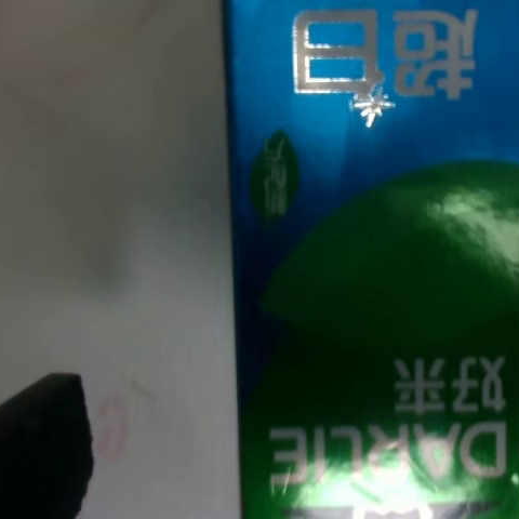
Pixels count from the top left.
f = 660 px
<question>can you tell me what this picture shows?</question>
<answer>a close-up of a shiny blue and green darlie box with upside-down writing, beside a pale greyish surface with a dark gripper tip poking in at the lower left.</answer>
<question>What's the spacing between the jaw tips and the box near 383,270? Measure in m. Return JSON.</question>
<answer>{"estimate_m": 0.029}</answer>
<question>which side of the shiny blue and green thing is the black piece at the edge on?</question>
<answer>the black piece is to the left of it.</answer>
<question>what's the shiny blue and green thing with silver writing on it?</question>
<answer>a darlie toothpaste box</answer>
